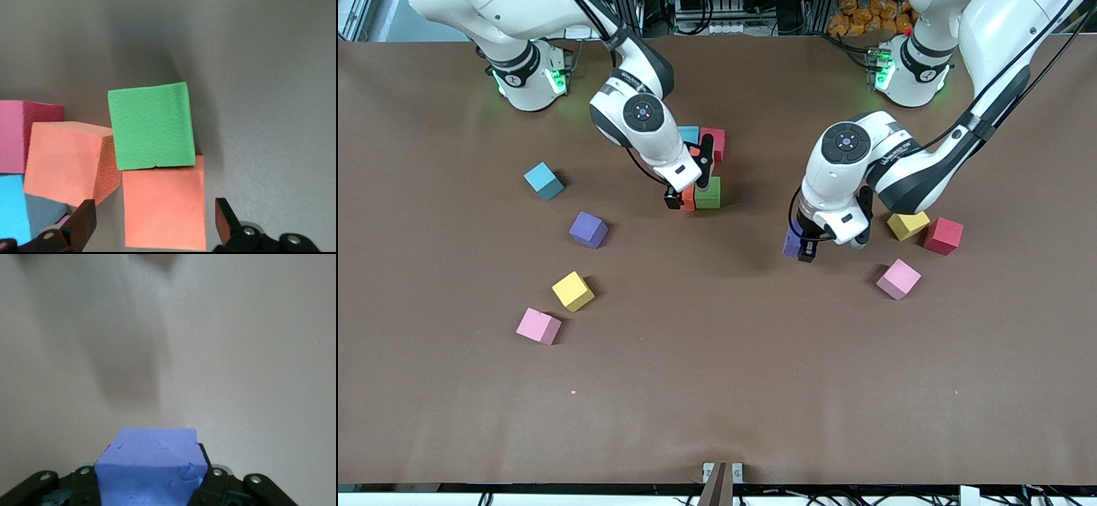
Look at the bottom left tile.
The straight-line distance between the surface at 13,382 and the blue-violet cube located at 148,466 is 24.3 cm.
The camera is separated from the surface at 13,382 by 25.9 cm.
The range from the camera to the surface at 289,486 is 30.4 cm.
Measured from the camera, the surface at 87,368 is 26.1 cm away.
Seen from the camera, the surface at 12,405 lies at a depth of 26.4 cm.
